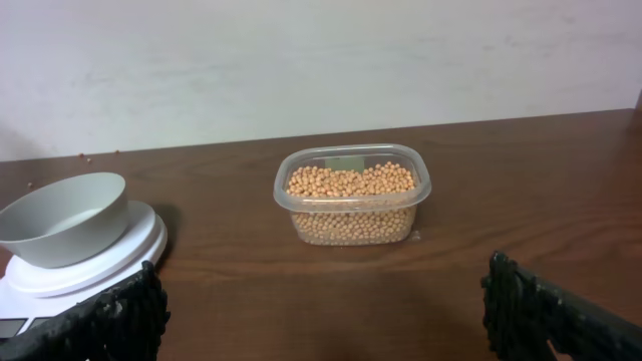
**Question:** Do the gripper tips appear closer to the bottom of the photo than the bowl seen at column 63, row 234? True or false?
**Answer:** true

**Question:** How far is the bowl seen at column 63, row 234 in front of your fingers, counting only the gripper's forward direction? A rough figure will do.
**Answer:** ~7 in

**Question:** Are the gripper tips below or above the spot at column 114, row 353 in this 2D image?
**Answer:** above

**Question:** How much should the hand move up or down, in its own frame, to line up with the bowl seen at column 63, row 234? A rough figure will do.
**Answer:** down: 4 in

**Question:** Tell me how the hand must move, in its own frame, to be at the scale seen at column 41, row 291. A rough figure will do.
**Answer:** left: 10 in; down: 6 in; forward: 6 in

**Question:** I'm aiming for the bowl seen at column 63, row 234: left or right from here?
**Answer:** left

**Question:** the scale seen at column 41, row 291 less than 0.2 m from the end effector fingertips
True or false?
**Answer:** false

